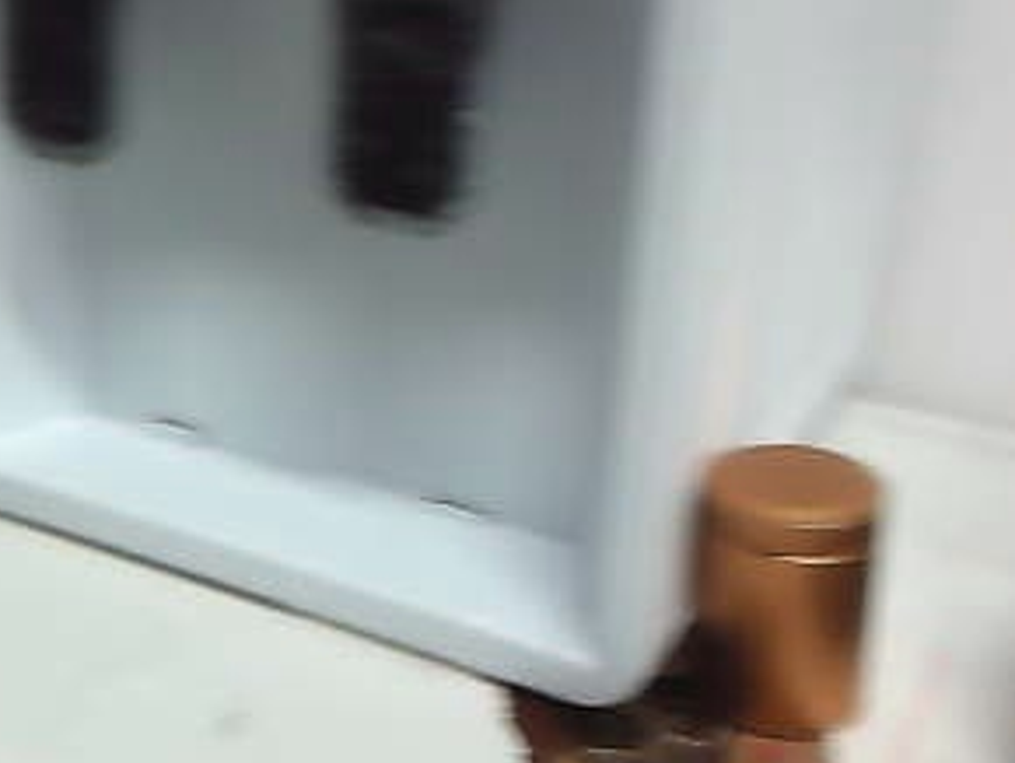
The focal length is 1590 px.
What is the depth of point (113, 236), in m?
0.498
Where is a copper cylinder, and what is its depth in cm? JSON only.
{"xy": [789, 509], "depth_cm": 40.4}
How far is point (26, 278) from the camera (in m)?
0.511
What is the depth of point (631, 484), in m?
0.393
